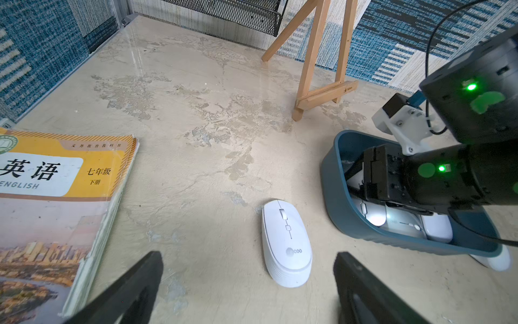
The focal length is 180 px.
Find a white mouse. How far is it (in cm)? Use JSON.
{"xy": [286, 247], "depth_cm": 21.0}
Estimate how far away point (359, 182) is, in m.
0.27
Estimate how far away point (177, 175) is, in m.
0.26
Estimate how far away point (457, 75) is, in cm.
13.2
